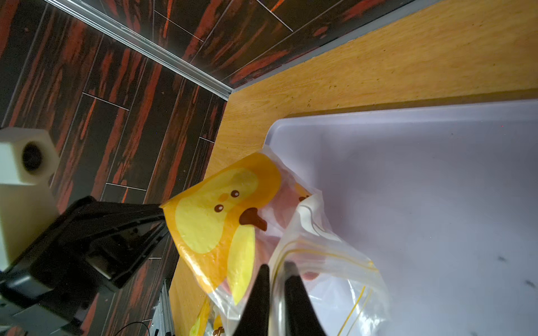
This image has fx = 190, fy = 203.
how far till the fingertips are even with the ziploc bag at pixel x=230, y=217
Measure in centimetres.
5.0 centimetres
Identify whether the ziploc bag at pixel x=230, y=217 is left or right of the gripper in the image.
left
